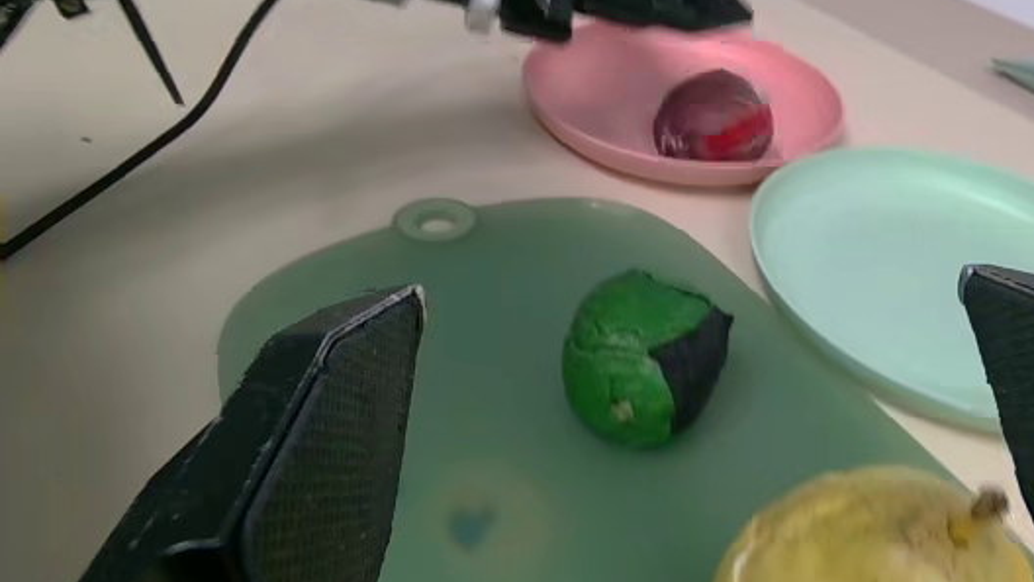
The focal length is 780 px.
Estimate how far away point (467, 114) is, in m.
0.441
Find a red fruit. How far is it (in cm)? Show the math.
Position in the image: (711, 118)
Opposite edges: (657, 114), (770, 114)
Apparent size = 770 - 657 = 113 px
Actual size ≈ 5.9 cm
Depth = focal length * actual size / apparent size = 780 * 5.9 / 113 = 40.7 cm
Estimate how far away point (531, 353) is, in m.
0.293
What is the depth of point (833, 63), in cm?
55.7
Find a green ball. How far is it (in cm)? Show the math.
Position in the image: (647, 339)
Opposite edges: (611, 437), (671, 284)
Apparent size = sqrt((671 - 611)^2 + (437 - 284)^2) = 164 px
Actual size ≈ 5.4 cm
Depth = focal length * actual size / apparent size = 780 * 5.4 / 164 = 25.7 cm
